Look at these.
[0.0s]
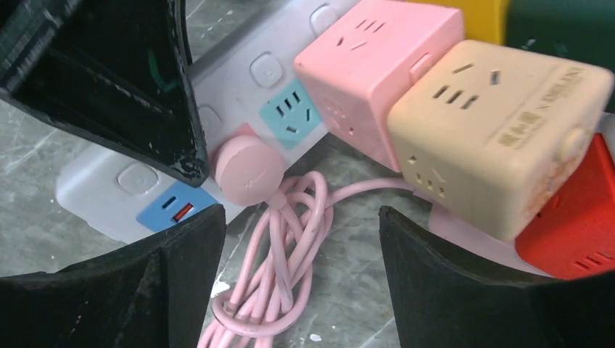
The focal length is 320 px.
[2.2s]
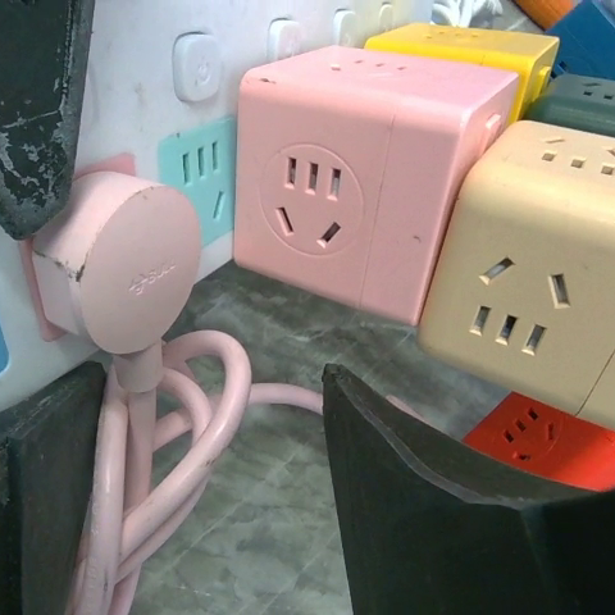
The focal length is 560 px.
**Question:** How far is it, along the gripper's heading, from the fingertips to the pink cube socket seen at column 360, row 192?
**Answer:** 2.9 centimeters

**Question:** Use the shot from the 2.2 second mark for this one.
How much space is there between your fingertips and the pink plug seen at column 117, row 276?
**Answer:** 5.3 centimeters

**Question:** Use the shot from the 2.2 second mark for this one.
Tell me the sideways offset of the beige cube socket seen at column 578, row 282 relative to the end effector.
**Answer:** right by 8.1 centimeters

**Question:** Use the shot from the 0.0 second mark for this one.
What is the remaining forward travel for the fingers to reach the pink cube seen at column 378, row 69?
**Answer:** 3.5 centimeters

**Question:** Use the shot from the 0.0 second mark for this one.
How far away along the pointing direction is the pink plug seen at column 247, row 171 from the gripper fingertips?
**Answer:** 2.3 centimeters

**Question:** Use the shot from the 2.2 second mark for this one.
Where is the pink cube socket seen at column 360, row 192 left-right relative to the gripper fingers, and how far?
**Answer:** right by 3.7 centimeters

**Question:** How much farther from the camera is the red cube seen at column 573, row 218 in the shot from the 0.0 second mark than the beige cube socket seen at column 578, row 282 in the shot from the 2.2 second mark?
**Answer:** 3.3 centimeters

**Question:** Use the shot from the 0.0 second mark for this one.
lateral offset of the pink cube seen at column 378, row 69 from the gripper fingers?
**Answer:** right by 3.3 centimeters

